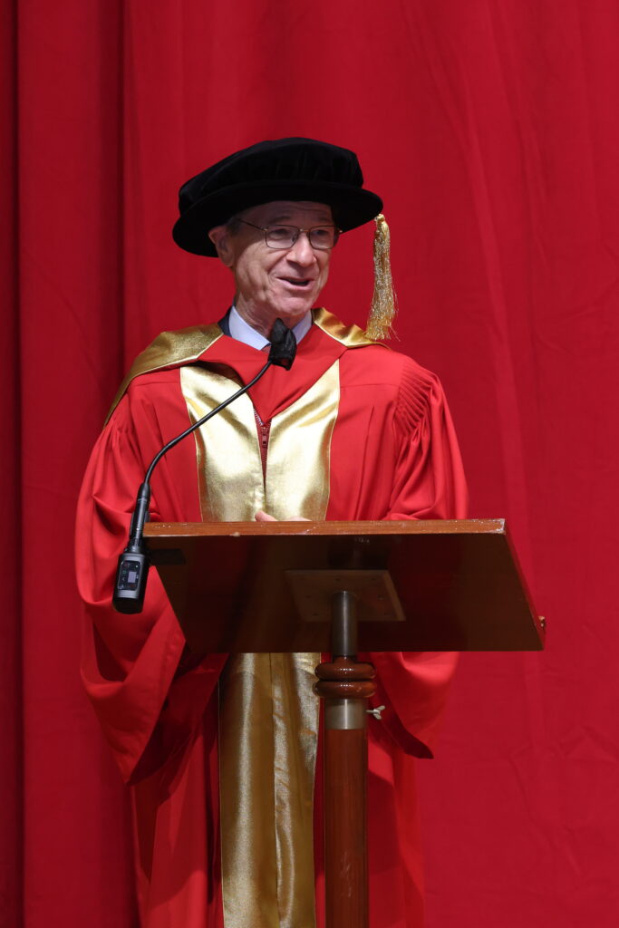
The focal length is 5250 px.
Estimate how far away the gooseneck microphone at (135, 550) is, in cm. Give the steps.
Edges: (283, 322), (112, 602)
Actual size parallel to the image plane: about 39.4 cm
Apparent size = sqrt((283 - 112)^2 + (602 - 322)^2) = 328 px
Distance from the camera = focal length * actual size / apparent size = 5250 * 39.4 / 328 = 630.6 cm
